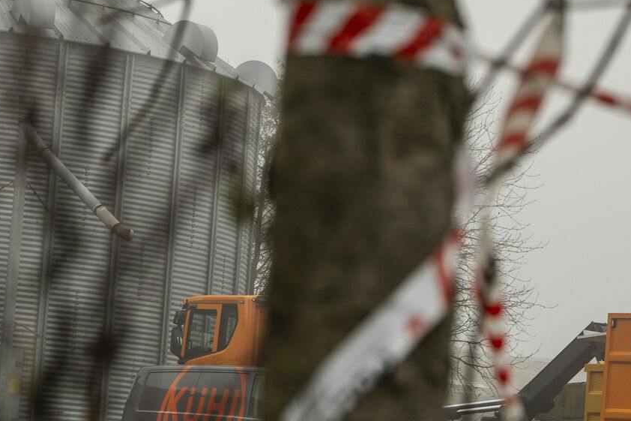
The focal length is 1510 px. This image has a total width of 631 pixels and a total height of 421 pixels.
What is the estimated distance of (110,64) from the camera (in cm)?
255

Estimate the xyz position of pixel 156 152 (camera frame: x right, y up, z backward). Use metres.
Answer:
(-0.35, 0.13, -3.33)

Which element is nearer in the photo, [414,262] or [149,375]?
[414,262]

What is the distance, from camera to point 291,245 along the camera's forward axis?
6.40 feet

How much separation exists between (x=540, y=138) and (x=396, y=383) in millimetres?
690

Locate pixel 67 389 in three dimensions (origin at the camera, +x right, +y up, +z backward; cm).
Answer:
(-41, -30, -250)

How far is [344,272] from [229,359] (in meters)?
18.6

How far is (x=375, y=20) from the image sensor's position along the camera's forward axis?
1.97m

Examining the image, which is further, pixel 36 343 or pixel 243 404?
pixel 243 404

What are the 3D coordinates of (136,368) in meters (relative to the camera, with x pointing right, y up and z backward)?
(-2.84, -2.50, -23.81)

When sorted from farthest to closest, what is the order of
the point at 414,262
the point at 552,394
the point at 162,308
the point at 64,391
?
the point at 552,394
the point at 162,308
the point at 64,391
the point at 414,262

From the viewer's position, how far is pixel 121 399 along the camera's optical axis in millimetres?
25415

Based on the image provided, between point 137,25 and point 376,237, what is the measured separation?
25.5 m

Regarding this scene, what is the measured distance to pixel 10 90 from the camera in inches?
109

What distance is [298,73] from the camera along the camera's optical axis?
1.99 m

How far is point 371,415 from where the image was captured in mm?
1926

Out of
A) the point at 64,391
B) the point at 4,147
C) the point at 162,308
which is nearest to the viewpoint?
the point at 64,391

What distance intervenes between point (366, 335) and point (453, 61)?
1.31 ft

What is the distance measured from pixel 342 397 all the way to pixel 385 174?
29 cm

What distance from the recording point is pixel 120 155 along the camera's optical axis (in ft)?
9.54

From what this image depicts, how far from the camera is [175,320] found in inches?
832

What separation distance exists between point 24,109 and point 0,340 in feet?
3.18
